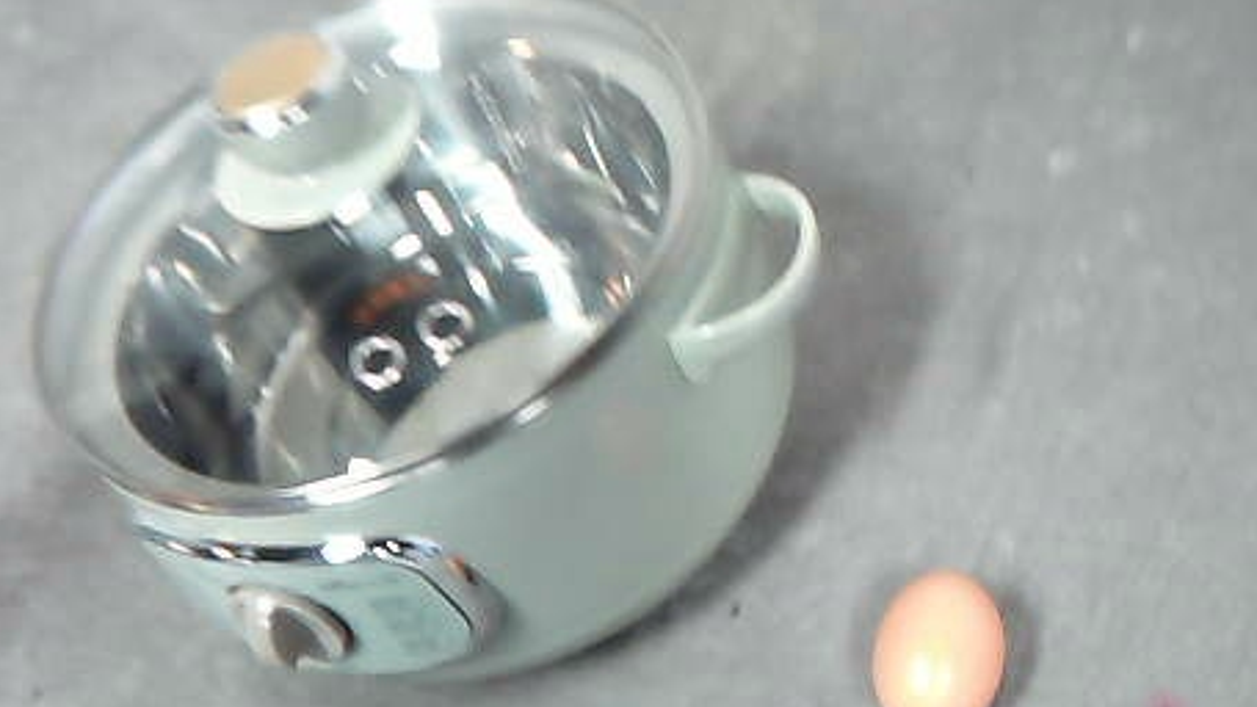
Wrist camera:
Operator: Does the round knob at [291, 631] have a width larger than 0.06m?
Robot: No.
Operator: Need the closer of the egg and the lid to the camera. Use a full sentence.
Robot: Out of the egg and the lid, closest to the camera is the egg.
Operator: What's the 3D distance the egg at [943, 636] to the round knob at [291, 631], in m? Use a full sentence.
Robot: In the real scene, the egg at [943, 636] and the round knob at [291, 631] are separated by 0.207m, point to point.
